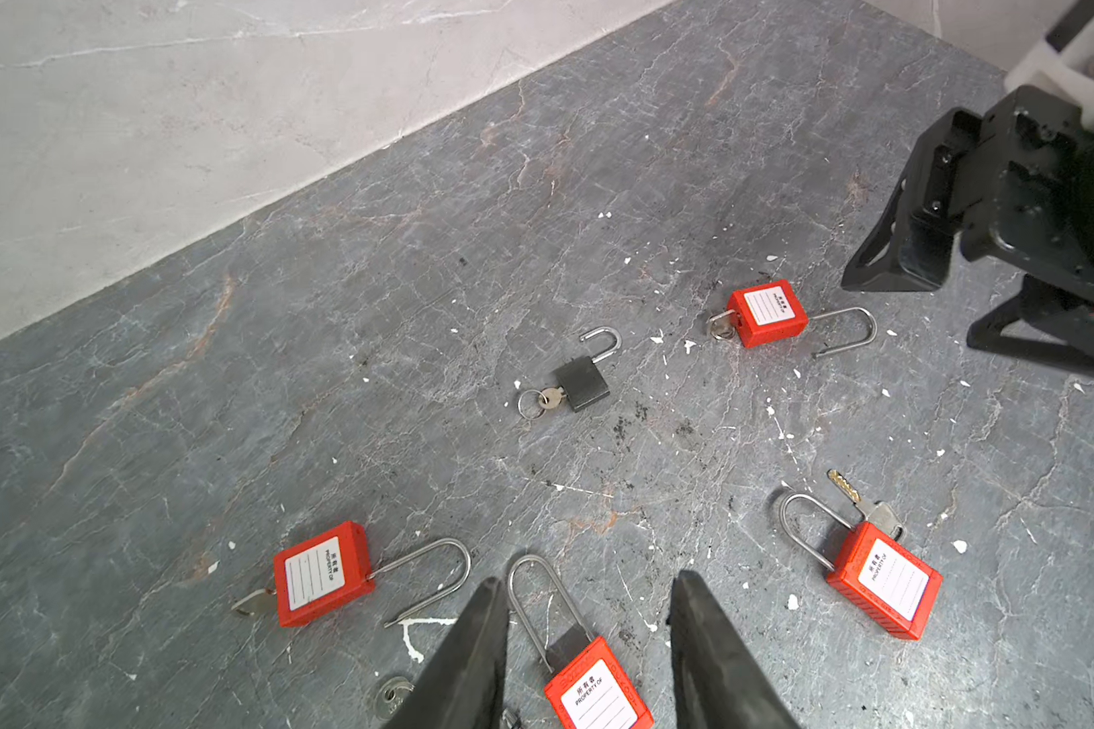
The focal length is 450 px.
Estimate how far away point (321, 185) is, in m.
0.43
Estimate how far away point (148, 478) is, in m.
0.31
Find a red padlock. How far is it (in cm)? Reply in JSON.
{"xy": [886, 580], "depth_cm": 25.2}
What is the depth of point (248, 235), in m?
0.41
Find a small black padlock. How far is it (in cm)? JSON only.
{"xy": [582, 382], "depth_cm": 32.2}
